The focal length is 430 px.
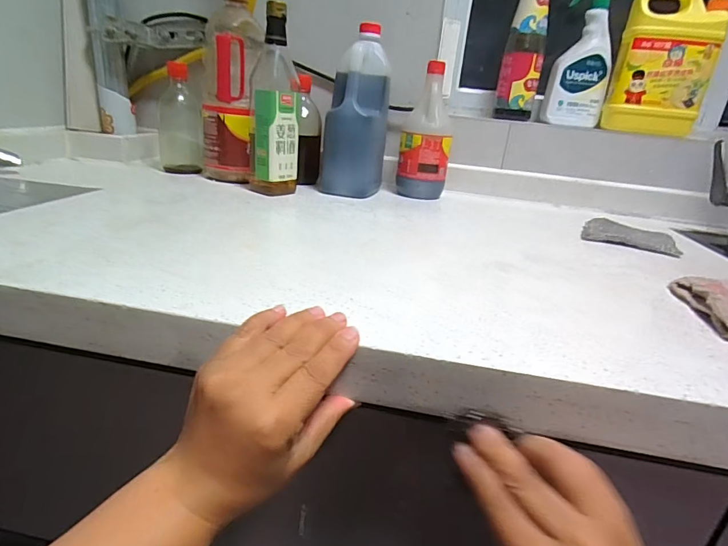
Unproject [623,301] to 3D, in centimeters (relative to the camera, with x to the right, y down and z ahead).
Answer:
(24.0, 2.6, 39.5)

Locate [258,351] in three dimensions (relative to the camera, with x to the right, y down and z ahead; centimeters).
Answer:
(-6.5, 4.8, 26.0)

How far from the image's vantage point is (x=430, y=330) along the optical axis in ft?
1.010

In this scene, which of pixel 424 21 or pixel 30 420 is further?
pixel 424 21

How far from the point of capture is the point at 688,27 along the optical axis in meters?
0.699

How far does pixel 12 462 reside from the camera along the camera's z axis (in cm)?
50.3

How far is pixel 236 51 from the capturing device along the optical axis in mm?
654

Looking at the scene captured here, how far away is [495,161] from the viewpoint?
2.644ft

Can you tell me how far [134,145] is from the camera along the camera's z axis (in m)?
0.797

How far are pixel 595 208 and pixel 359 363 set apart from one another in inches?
27.23

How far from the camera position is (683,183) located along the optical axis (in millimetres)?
758

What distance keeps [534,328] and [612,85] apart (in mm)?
670

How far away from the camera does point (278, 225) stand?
51.4cm

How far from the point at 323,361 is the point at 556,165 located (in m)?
0.722

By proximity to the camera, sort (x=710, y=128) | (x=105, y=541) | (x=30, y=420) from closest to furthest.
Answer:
(x=105, y=541) → (x=30, y=420) → (x=710, y=128)

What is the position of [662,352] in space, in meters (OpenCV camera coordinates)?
(0.216, 0.058, 0.309)

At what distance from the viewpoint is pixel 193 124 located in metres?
0.748

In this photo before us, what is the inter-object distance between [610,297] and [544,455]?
8.48 inches

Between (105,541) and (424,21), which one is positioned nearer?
(105,541)

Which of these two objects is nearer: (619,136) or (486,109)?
(619,136)

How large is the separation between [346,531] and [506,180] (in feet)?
2.087

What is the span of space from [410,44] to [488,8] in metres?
0.199

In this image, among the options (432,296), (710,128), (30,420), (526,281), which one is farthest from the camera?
(710,128)
